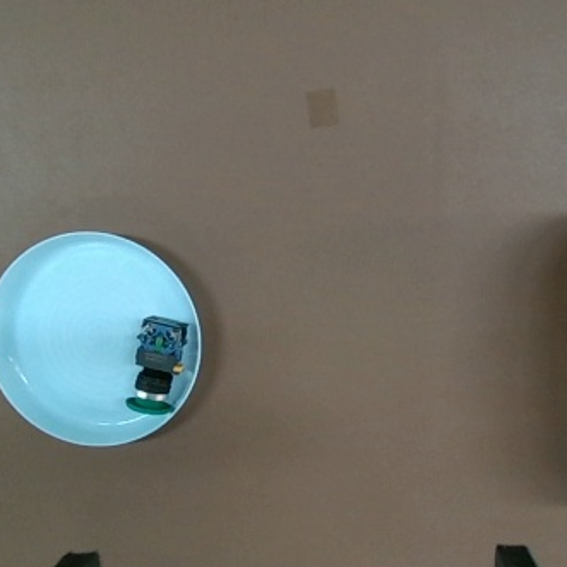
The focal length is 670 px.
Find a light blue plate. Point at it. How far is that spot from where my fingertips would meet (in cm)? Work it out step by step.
Where the fingertips would meet: pixel (302, 559), depth ≈ 16.4 cm
Light blue plate: pixel (71, 302), depth ≈ 57.4 cm
Forward = object depth - fingertip depth = 57.4 - 16.4 = 41.0 cm
Right of the fingertips ≈ -22.7 cm
Down from the fingertips ≈ -6.8 cm
Straight-line distance = √(forward² + right² + down²) = √(41.0² + (-22.7)² + (-6.8)²) = 47.4 cm
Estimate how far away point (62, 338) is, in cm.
57.9
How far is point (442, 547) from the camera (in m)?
0.599
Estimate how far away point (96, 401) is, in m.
0.586
